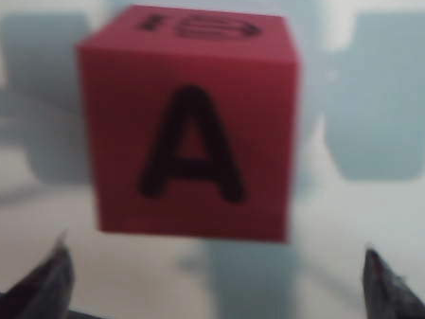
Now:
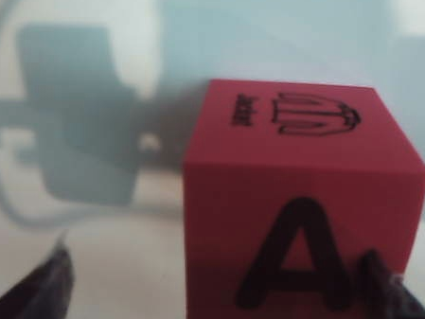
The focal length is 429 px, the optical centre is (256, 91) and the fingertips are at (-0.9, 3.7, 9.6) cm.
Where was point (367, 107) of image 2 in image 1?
[269, 26]
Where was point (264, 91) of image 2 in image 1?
[178, 13]
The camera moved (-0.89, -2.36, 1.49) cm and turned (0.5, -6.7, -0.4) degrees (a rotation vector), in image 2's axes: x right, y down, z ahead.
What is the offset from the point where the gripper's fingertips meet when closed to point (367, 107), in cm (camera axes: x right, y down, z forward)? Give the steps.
In image 1: (269, 26)
Lens distortion: small
With the camera's turn undone = (269, 26) rotated by (-0.5, 6.7, 0.4) degrees = (320, 29)
Disparity in y = 29 - 107 = -78 px
Pixels from centre = 29 - 91 = -62 px
Depth = (focal length * move down - pixels from centre * move ahead) / disparity = (429 * (-2.36) - (-62) * 1.49) / (-78) = (-1012.44 - (-92.38)) / (-78) = -920.06 / (-78) = 11.8 cm
Right of the camera = (x - centre x) * depth / focal length = (367 - 256) * 11.8 / 429 = 3.1 cm
Down from the camera = (y - centre y) * depth / focal length = (107 - 91) * 11.8 / 429 = 0.4 cm
From the fingertips = (right, down, depth) - fingertips = (3.1, 0.4, 11.8) - (-0.9, 3.7, 9.6) = (4.0, -3.3, 2.2) cm
Between the fingers? no
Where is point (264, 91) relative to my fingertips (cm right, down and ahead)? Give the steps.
In image 1: (178, 13)
Lens distortion: small
With the camera's turn undone = (178, 13) rotated by (-0.5, 6.7, 0.4) degrees = (230, 18)
Disparity in y = 18 - 91 = -73 px
Pixels from centre = 18 - 91 = -73 px
Depth = (focal length * move down - pixels from centre * move ahead) / disparity = (429 * (-2.36) - (-73) * 1.49) / (-73) = (-1012.44 - (-108.77)) / (-73) = -903.67 / (-73) = 12.4 cm
Right of the camera = (x - centre x) * depth / focal length = (264 - 256) * 12.4 / 429 = 0.2 cm
Down from the camera = (y - centre y) * depth / focal length = (91 - 91) * 12.4 / 429 = 0.0 cm
From the fingertips = (right, down, depth) - fingertips = (0.2, 0.0, 12.4) - (-0.9, 3.7, 9.6) = (1.1, -3.7, 2.8) cm
Between the fingers? no
